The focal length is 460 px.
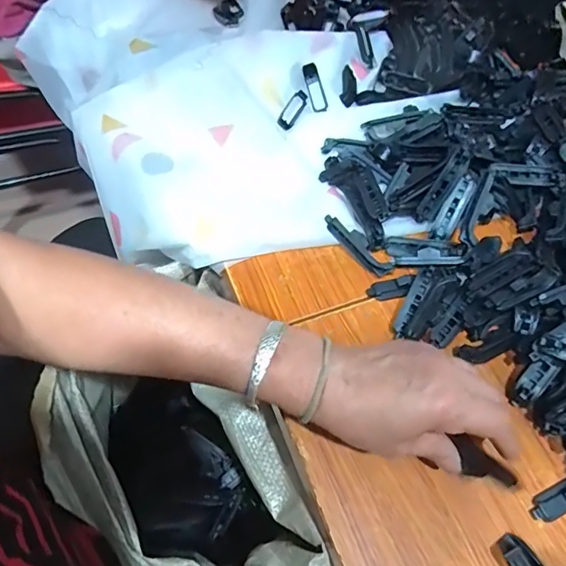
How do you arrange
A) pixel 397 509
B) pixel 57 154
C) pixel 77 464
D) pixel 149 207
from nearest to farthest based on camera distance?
pixel 397 509 < pixel 77 464 < pixel 149 207 < pixel 57 154

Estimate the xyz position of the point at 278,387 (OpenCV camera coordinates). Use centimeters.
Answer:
(-0.3, 6.6, 29.0)

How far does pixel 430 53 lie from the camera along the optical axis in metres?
0.550

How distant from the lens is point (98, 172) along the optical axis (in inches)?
19.30

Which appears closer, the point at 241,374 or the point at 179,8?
the point at 241,374

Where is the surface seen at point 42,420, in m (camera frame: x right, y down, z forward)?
(-0.202, 0.116, 0.389)

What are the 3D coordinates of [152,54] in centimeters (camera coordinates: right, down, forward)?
(-15.3, -26.8, 54.3)

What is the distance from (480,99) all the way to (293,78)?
0.746 feet

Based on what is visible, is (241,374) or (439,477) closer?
(241,374)

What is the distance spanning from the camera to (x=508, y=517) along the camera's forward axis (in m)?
0.335

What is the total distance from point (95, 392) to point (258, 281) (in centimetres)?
21.5

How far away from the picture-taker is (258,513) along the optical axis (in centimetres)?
56.5

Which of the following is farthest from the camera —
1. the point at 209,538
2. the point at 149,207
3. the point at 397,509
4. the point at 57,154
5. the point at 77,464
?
the point at 57,154

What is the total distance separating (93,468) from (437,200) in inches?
15.44

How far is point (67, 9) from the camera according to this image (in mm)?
560

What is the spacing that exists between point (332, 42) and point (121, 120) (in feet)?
0.825

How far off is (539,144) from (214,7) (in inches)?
16.88

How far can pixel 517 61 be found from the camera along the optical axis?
0.593m

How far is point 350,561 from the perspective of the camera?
31.5 centimetres

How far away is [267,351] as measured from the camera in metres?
0.292

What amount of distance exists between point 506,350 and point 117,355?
31.5cm

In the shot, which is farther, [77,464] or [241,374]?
[77,464]

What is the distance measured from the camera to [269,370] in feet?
0.948
